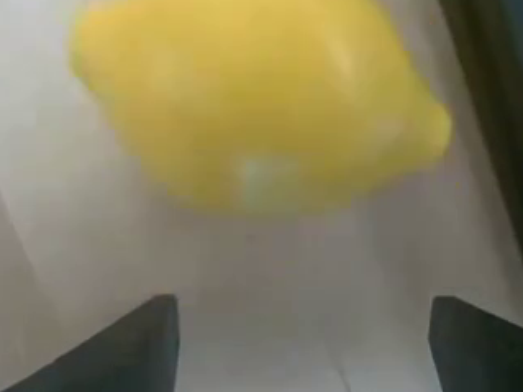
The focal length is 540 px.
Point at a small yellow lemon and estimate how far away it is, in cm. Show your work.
Pixel: (243, 68)
Endpoints: (139, 157), (381, 9)
Size in the image = sqrt((381 - 139)**2 + (157 - 9)**2) = 284 px
True size ~ 4.5 cm
Distance = focal length * true size / size in the image = 540 * 4.5 / 284 = 8.6 cm
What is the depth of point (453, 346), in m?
0.094
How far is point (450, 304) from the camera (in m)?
0.099
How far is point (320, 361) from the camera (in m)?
0.100
